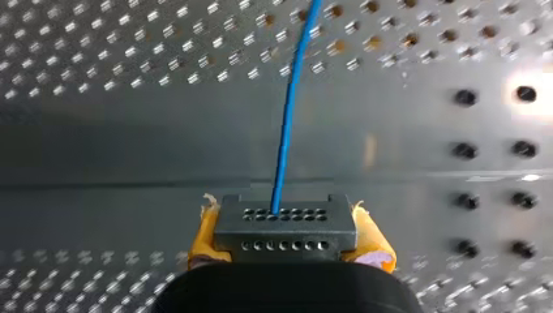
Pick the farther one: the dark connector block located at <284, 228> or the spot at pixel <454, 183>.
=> The spot at pixel <454, 183> sits farther back.
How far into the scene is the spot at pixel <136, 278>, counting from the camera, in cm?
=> Roughly 29.1cm from the viewpoint.
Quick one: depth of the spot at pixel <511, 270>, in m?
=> The spot at pixel <511, 270> sits about 0.234m away.
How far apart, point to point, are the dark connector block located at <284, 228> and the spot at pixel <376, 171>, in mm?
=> They're about 133mm apart.
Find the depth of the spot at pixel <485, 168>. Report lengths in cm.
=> About 22.4cm.
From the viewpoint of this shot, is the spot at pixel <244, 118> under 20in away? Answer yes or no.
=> yes
